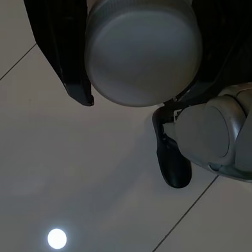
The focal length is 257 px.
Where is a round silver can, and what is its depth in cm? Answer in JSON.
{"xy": [143, 41], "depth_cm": 7.5}
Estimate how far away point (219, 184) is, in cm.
55.7
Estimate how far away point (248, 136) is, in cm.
22.1
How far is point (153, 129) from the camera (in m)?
0.58
